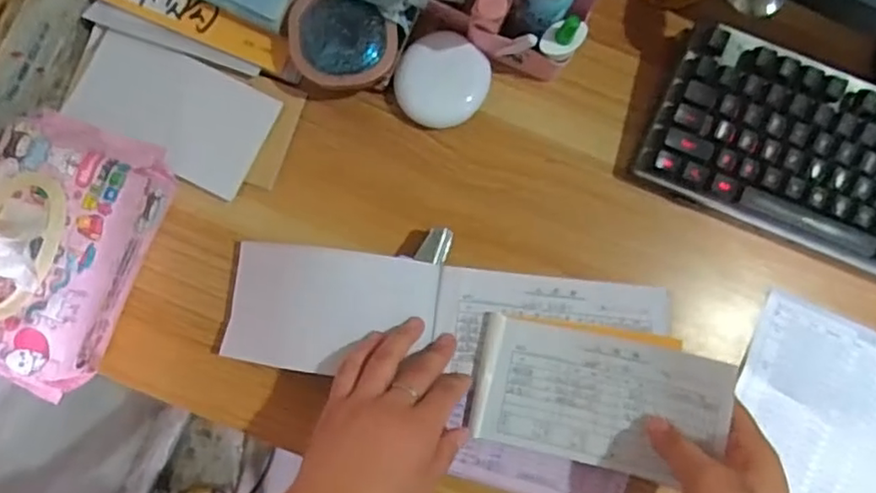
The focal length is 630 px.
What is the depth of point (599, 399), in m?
0.436
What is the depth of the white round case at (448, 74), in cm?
51.7
